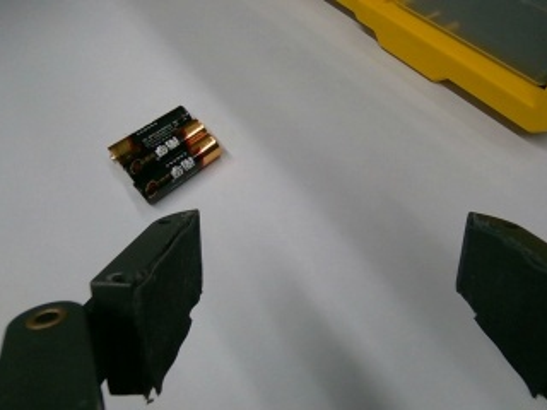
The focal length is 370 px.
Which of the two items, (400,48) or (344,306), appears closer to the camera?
(344,306)

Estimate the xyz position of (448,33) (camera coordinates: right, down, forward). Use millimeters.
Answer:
(106, -103, 217)

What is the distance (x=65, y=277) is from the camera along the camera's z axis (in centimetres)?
18.4

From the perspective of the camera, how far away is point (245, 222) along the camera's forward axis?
0.19 metres

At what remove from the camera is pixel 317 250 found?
0.584 ft

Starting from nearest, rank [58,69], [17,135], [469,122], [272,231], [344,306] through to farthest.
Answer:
[344,306], [272,231], [469,122], [17,135], [58,69]

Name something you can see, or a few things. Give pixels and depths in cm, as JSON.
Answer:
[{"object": "batteries", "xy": [164, 152], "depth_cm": 20.6}]

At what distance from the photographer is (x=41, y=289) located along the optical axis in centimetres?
18.2

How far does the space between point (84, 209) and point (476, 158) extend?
0.704 ft

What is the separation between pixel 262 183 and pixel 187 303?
11.9 centimetres

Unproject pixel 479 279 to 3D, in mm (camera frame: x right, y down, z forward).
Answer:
(51, 18, 88)

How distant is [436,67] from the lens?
22.4cm

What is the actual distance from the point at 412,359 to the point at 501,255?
0.09m

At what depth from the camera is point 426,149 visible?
0.668 feet

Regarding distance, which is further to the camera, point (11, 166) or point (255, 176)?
point (11, 166)

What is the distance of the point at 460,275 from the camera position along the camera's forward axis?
3.82 inches

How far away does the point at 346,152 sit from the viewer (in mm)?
208

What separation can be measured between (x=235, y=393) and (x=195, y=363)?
0.02 m
